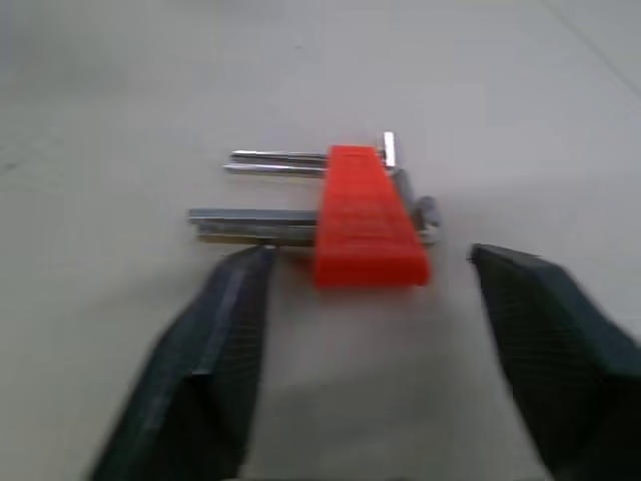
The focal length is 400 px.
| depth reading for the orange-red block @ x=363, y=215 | 10.4 centimeters |
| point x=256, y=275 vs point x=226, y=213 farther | point x=226, y=213 |
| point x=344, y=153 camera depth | 12.3 centimeters |
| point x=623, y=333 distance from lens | 6.2 centimeters |
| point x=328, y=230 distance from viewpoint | 10.2 centimeters |
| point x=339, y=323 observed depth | 10.3 centimeters |
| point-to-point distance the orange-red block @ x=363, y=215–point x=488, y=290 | 3.5 centimeters |
